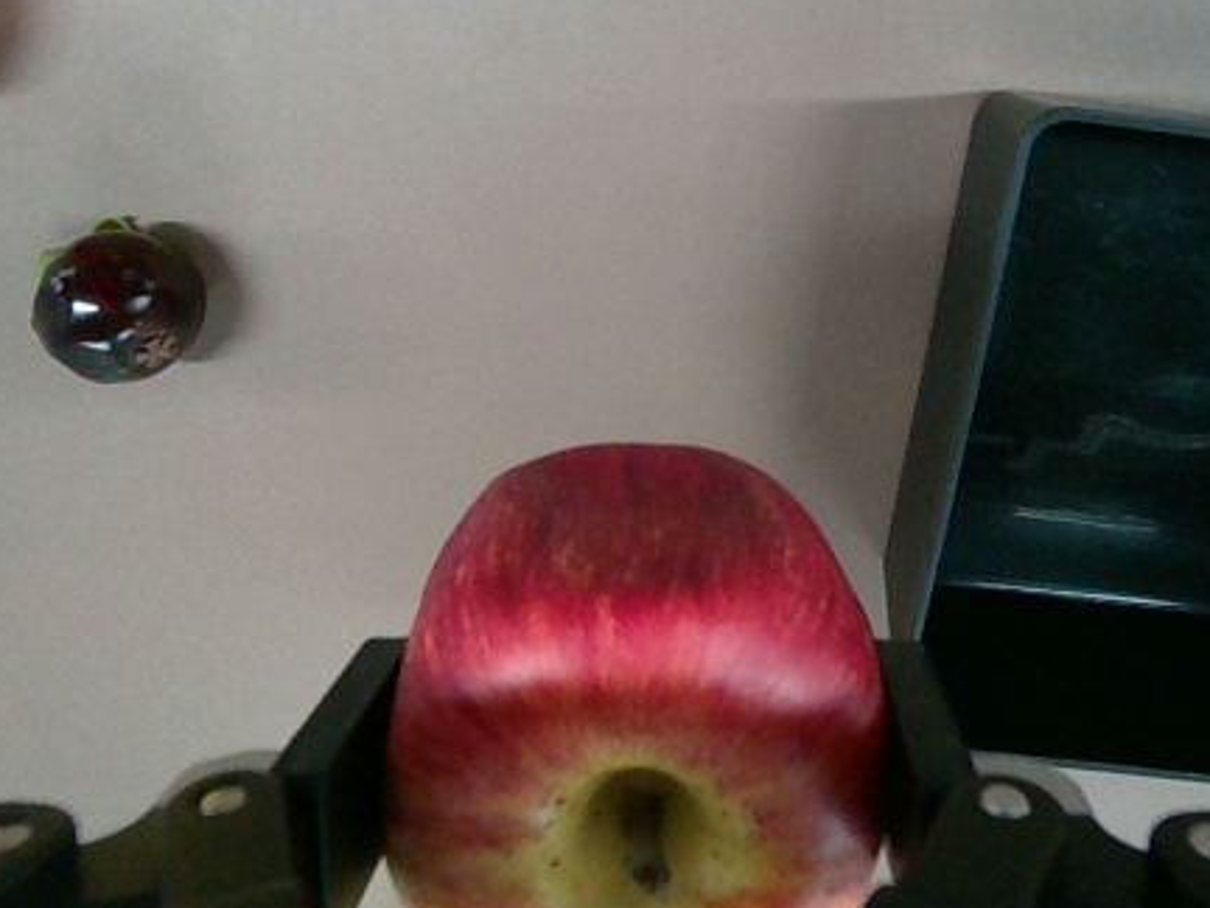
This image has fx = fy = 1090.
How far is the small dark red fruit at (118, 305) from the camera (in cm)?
41.1
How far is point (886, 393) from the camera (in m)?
0.467
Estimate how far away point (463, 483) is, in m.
0.487
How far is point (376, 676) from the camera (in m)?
0.143
